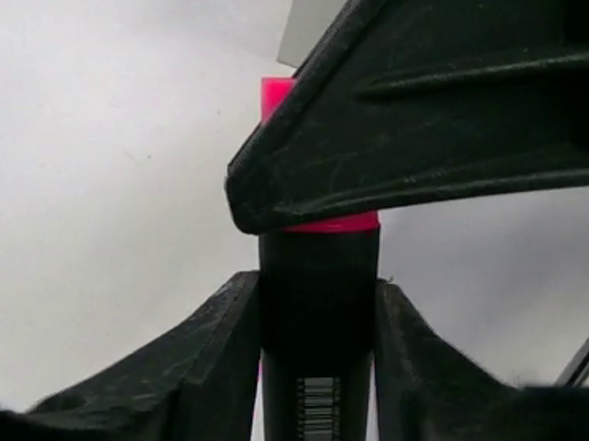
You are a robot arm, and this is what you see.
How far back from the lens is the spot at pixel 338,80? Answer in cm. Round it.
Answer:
12 cm.
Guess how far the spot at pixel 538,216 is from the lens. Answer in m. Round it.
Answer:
0.38 m.
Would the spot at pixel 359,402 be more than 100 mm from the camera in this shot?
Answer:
Yep.
